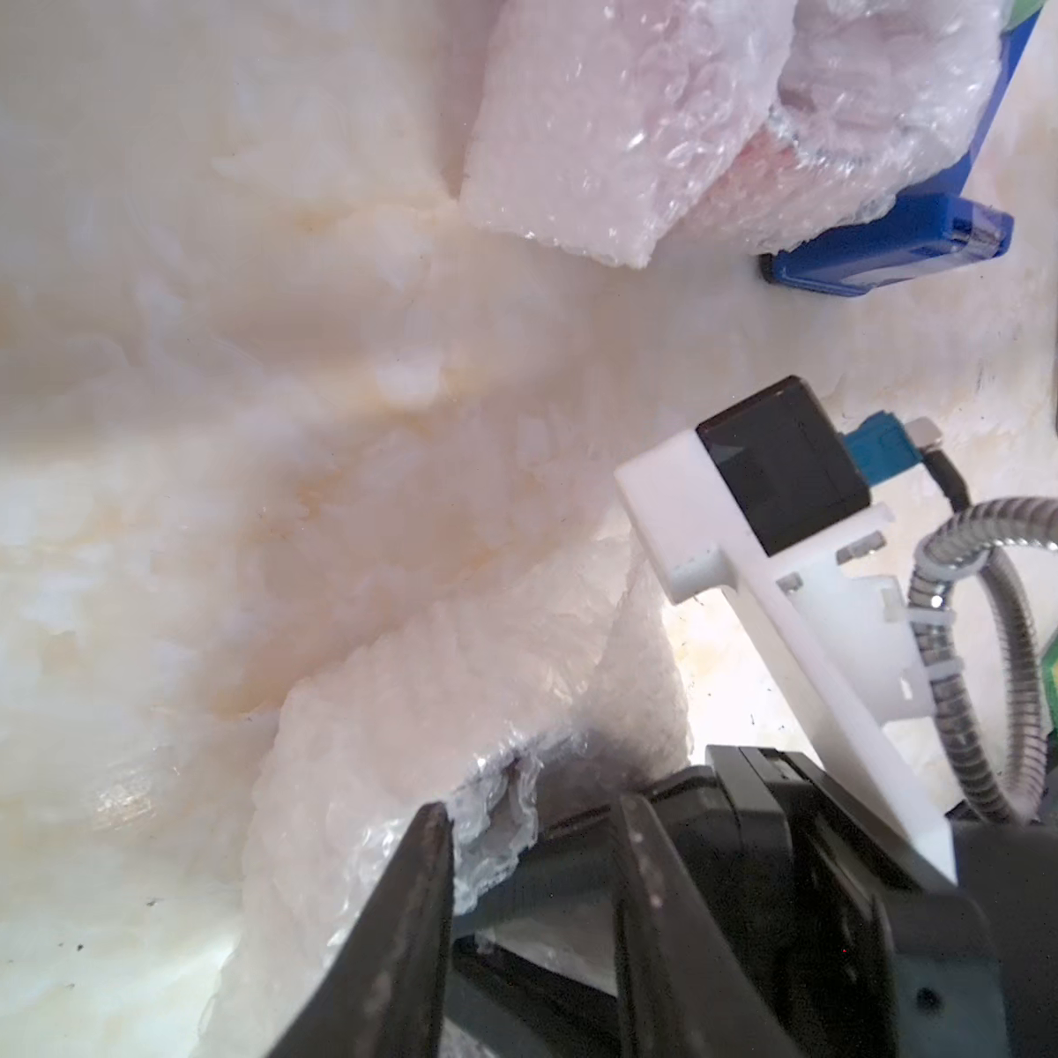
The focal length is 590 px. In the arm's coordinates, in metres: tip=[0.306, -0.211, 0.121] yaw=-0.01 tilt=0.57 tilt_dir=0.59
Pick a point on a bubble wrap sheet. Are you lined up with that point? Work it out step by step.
Bubble wrap sheet: pixel (466, 736)
Going straight down, the gripper lands at: (361, 634)
Offset right in the picture ≈ 0.007 m
Offset up in the picture ≈ -0.002 m
Picture right, in the arm's axes = (cos(yaw), sin(yaw)) = (cos(-0.01), sin(-0.01)) = (1.000, -0.010)
Picture up, in the arm's axes = (-sin(yaw), cos(yaw)) = (0.010, 1.000)
Move = offset right * picture right + offset up * picture up = 0.007 * (1.000, -0.010) + (-0.002) * (0.010, 1.000) = (0.007, -0.002) m
Target = tip + move = (0.306, -0.211) + (0.007, -0.002) = (0.313, -0.213) m
Distance to move = sqrt(0.007^2 + (-0.002)^2) = 0.007 m
Lined up (within 0.02 m)? 0.007 < 0.02, so yes
